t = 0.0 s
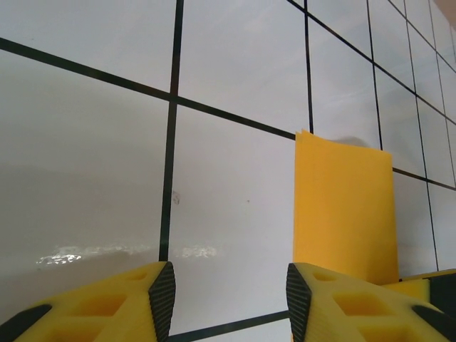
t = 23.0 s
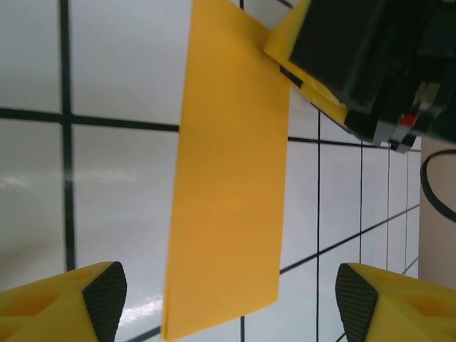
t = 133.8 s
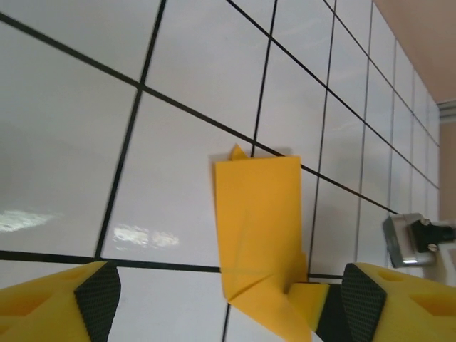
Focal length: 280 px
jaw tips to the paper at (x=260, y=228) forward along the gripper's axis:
0.115 m
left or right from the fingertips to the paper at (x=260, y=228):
right
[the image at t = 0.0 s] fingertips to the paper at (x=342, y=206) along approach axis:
0.095 m
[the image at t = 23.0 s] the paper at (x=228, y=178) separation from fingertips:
0.082 m
